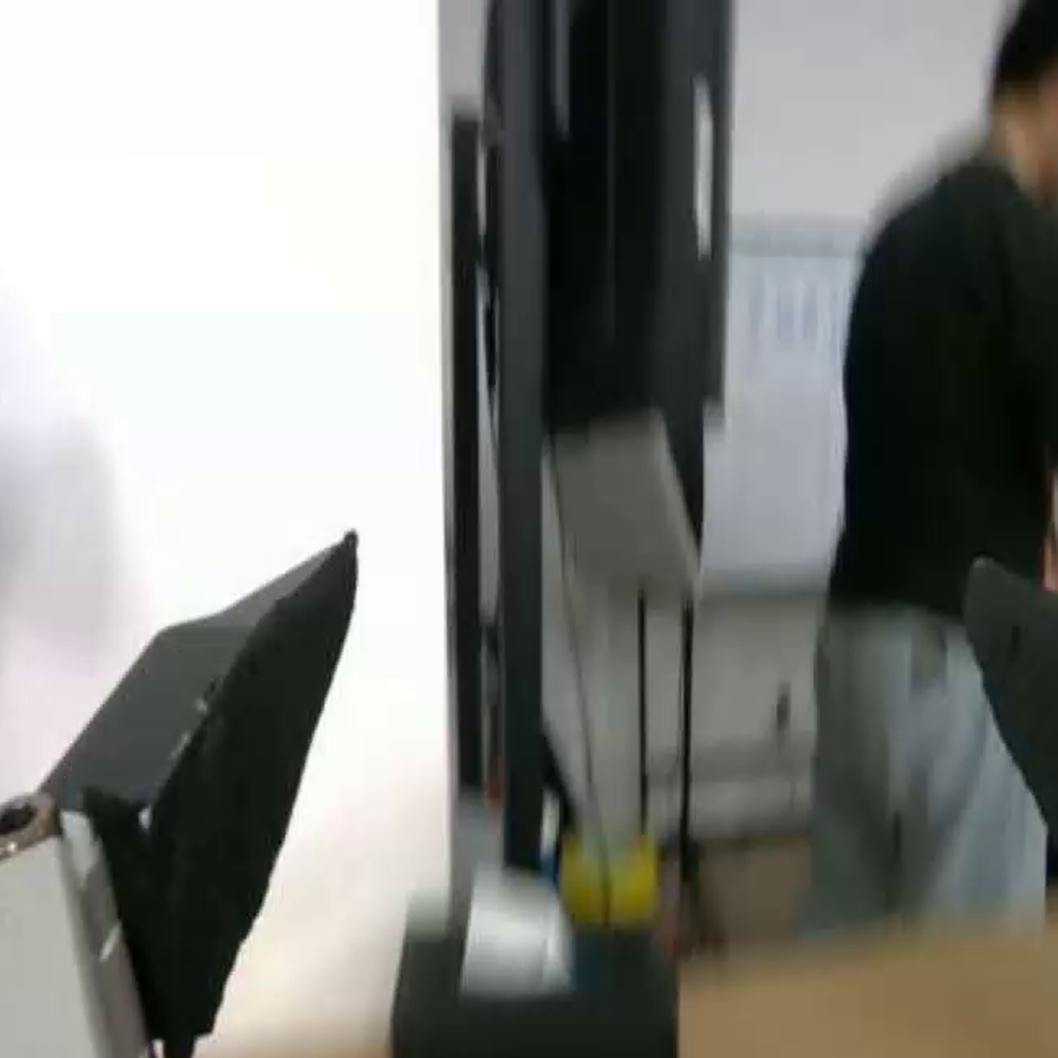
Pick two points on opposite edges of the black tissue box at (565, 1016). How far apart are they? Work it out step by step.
Physical size ≈ 19.5 cm
Opposite edges: (393, 1011), (675, 1020)
Apparent size = √((675 − 393)² + (1020 − 1011)²) = 282 px
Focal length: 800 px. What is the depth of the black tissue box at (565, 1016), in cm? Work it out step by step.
Depth = focal length × physical size ÷ apparent size = 800 × 19.5 ÷ 282 = 55.3 cm
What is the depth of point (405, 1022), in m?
0.545
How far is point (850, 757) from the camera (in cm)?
130.4
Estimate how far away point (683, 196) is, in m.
0.621
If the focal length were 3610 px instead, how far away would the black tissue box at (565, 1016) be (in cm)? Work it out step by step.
Depth = focal length × physical size ÷ apparent size = 3610 × 19.5 ÷ 282 = 249.6 cm
